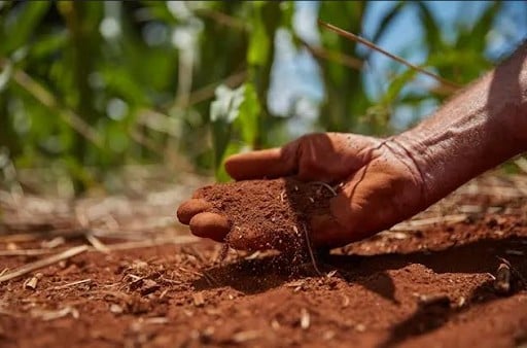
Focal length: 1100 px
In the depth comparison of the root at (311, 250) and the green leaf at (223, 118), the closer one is the root.
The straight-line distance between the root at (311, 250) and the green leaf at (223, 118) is 217 mm.
